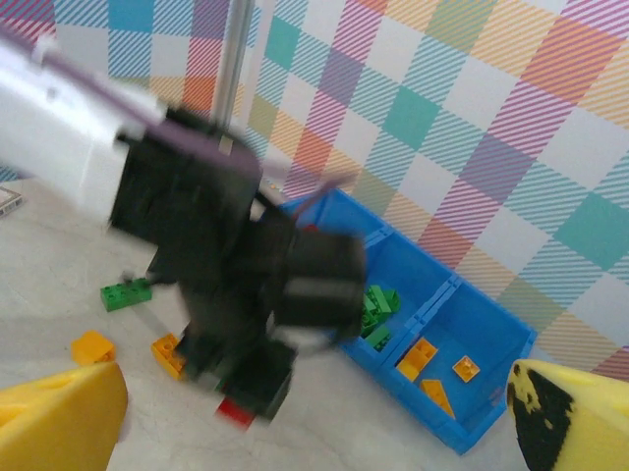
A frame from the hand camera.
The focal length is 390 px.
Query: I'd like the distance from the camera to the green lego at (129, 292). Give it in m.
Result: 0.560 m
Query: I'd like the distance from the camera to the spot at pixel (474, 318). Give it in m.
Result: 0.683 m
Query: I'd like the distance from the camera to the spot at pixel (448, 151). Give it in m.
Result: 0.671 m
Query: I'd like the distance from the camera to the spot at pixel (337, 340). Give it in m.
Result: 0.246 m
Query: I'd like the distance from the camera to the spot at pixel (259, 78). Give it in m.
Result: 0.912 m
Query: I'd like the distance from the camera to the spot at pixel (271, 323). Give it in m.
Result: 0.241 m
